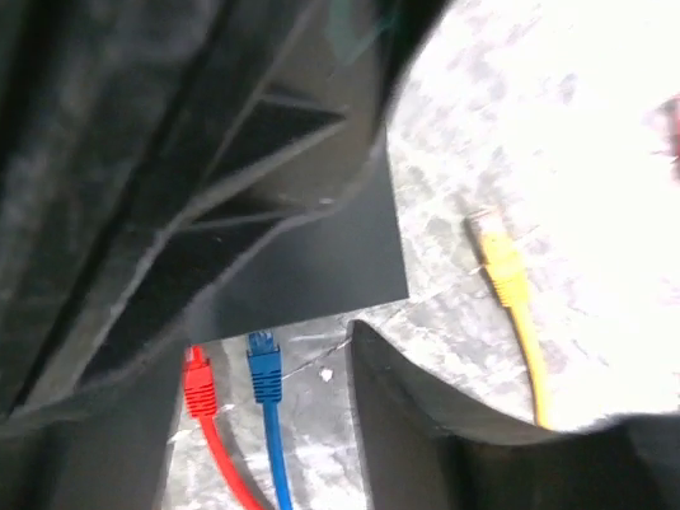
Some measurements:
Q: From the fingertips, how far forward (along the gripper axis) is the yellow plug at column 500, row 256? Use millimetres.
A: Roughly 56mm
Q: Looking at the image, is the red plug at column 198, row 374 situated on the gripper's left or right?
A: Left
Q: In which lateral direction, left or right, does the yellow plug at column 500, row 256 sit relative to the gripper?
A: Right
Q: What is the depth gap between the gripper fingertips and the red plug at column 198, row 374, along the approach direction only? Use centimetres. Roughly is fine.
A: Roughly 1cm
